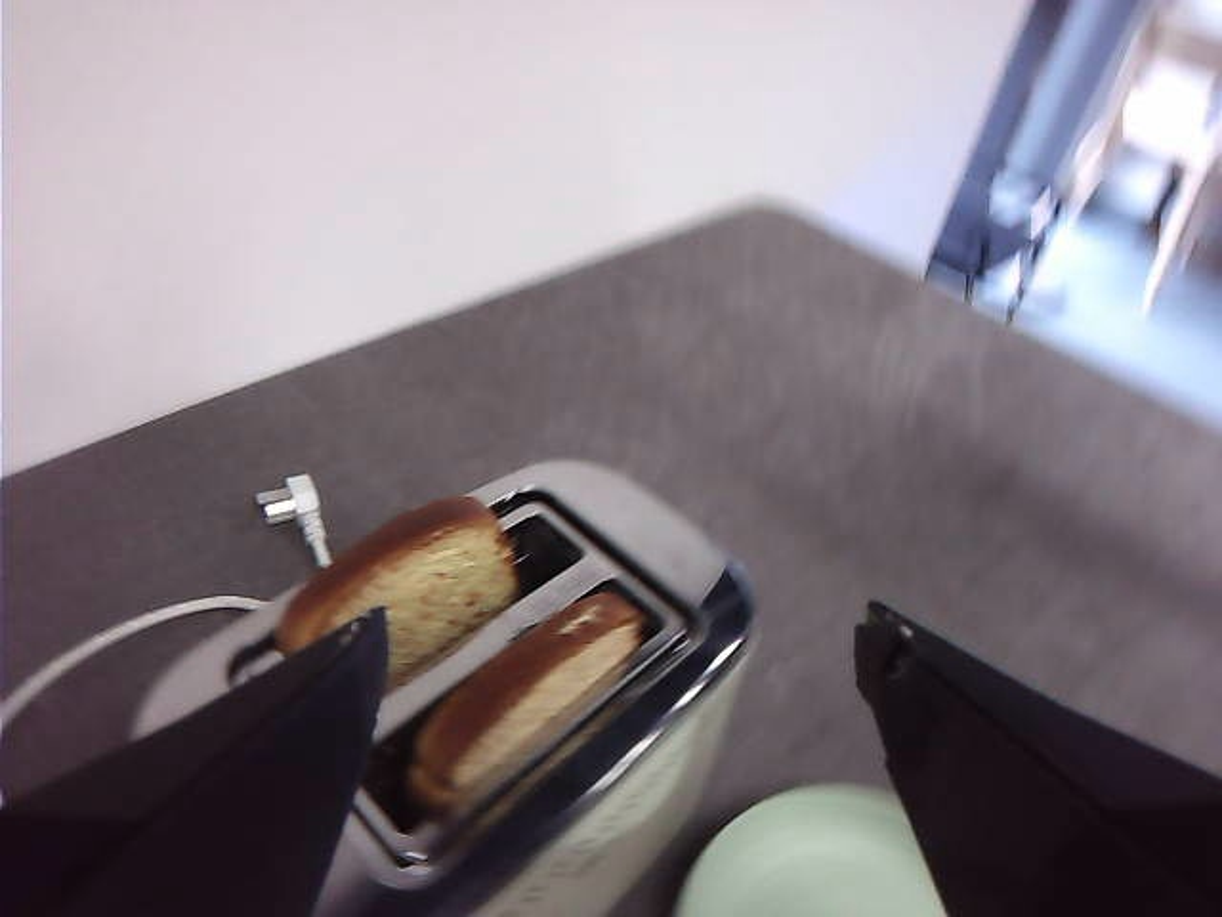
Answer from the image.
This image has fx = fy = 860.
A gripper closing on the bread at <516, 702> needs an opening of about 0.037 m.
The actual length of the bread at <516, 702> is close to 0.117 m.
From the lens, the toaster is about 0.316 m away.
